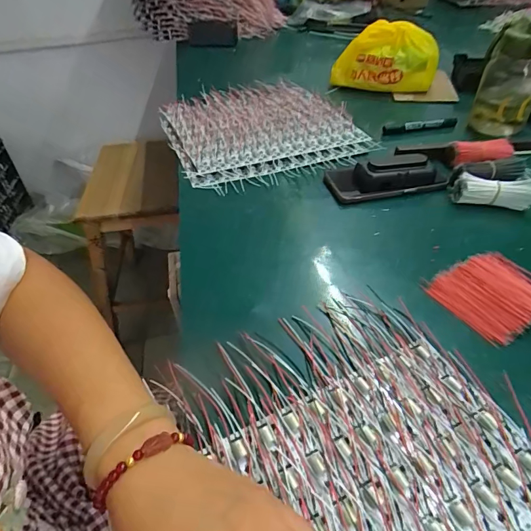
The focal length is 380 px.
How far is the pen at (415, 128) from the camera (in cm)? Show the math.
Edges: (382, 131), (457, 121)
Actual size across the line of sight ≈ 13.2 cm
Apparent size = sqrt((457 - 382)^2 + (131 - 121)^2) = 76 px
Distance = focal length * actual size / apparent size = 380 * 13.2 / 76 = 66.0 cm
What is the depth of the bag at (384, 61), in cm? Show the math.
Edges: (333, 64), (438, 63)
Actual size across the line of sight ≈ 20.9 cm
Apparent size = sqrt((438 - 333)^2 + (64 - 63)^2) = 105 px
Distance = focal length * actual size / apparent size = 380 * 20.9 / 105 = 75.6 cm
